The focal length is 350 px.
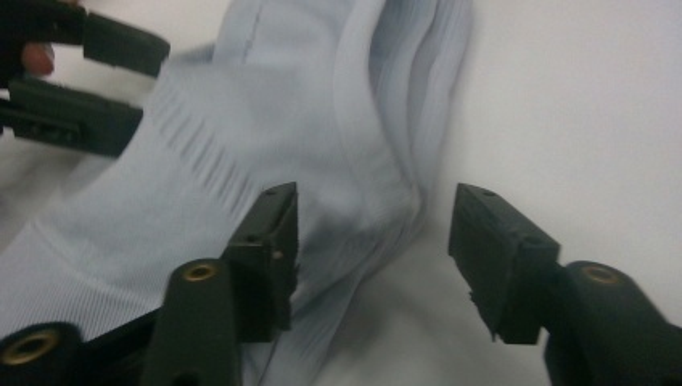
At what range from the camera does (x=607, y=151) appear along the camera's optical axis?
0.552 ft

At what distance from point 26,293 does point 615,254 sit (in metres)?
0.27

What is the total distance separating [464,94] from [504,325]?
155 millimetres

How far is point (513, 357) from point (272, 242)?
0.12 metres

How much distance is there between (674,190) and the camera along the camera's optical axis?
154 mm

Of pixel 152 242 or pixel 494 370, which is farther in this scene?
pixel 152 242

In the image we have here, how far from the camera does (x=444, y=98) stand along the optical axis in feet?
0.63

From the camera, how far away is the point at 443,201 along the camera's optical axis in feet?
0.56

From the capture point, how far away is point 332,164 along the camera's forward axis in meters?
0.16

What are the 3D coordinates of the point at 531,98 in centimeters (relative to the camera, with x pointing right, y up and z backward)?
(10.4, 5.1, -19.0)

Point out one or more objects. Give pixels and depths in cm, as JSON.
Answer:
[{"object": "stacked folds", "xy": [386, 192], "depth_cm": 14.5}]

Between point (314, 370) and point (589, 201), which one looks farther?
point (589, 201)

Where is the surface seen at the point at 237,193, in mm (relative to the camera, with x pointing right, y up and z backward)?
(-46, -1, -154)

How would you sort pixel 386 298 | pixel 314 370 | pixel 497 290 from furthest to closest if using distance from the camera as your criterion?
pixel 386 298
pixel 314 370
pixel 497 290

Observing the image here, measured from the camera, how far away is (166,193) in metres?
0.16

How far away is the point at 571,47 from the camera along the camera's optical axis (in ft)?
0.66

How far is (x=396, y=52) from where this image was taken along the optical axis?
19.2cm

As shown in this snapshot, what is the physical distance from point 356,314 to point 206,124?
0.11 meters
